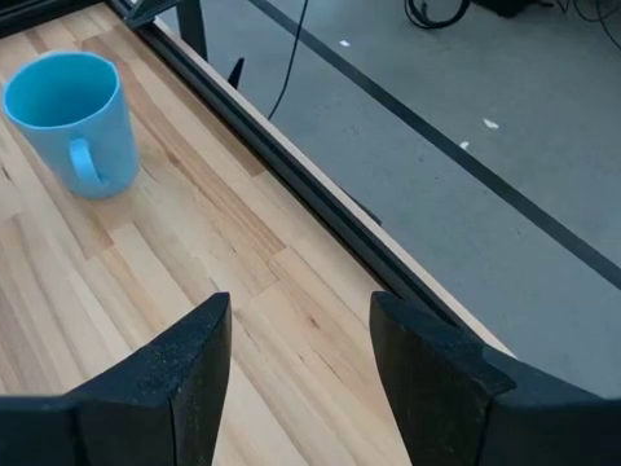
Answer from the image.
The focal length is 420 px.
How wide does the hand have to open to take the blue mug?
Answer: Approx. 8.2 cm
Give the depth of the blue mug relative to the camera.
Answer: Approx. 36.9 cm
